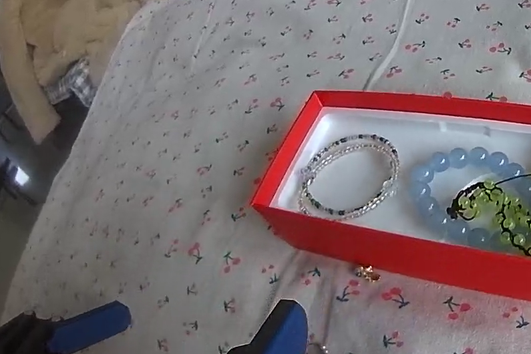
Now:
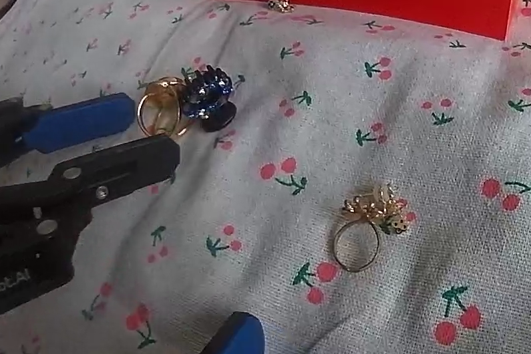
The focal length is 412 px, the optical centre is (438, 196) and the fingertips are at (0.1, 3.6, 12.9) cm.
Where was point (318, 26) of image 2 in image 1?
[408, 311]
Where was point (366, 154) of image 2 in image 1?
out of view
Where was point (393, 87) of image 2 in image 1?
out of view
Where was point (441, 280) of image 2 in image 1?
out of view
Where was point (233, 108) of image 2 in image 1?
out of view
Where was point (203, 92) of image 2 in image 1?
out of view
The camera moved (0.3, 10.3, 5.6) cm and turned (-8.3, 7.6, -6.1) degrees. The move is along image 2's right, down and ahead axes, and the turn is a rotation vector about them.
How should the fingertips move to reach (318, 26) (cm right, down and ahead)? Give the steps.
In image 1: (408, 311)
Lens distortion: too large to triangulate
Estimated depth ~ 16.8 cm
Right of the camera ~ -5.4 cm
Down from the camera ~ -7.6 cm
From the fingertips = (right, down, depth) - fingertips = (-5.4, -7.6, 16.8) - (0.1, 3.6, 12.9) = (-5.5, -11.2, 3.9) cm
Between the fingers? no
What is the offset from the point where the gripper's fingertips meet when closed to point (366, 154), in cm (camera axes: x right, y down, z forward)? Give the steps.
In image 1: out of view, so can't triangulate
Estimated depth ~ 13.9 cm
Right of the camera = (x - centre x) * depth / focal length = (366 - 438) * 13.9 / 412 = -2.4 cm
Down from the camera = (y - centre y) * depth / focal length = (154 - 196) * 13.9 / 412 = -1.4 cm
From the fingertips = (right, down, depth) - fingertips = (-2.4, -1.4, 13.9) - (0.1, 3.6, 12.9) = (-2.5, -5.0, 1.0) cm
Between the fingers? no
